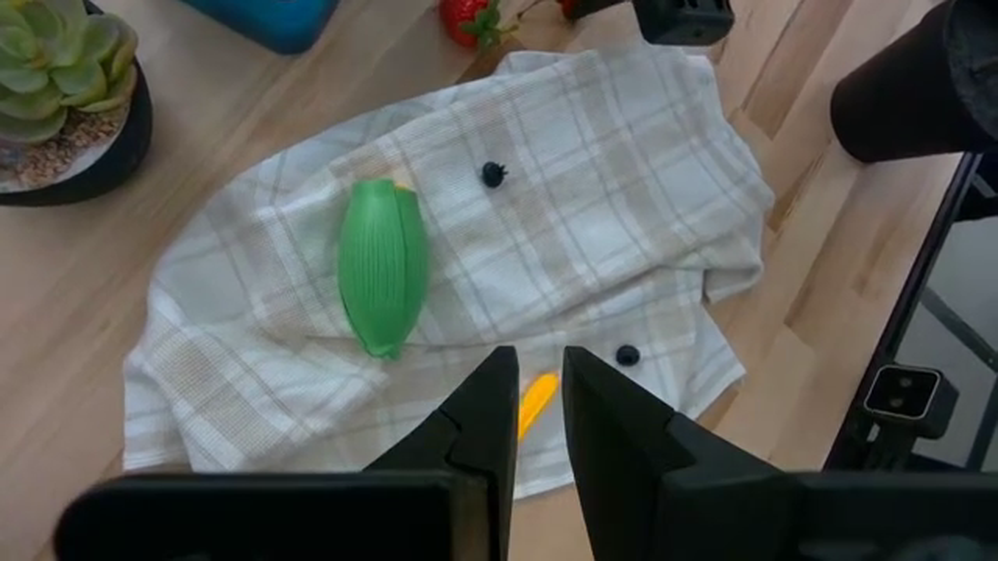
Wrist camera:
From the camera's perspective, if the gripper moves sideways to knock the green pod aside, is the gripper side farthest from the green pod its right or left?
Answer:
right
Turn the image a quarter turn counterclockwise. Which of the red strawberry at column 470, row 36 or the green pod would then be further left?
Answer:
the red strawberry
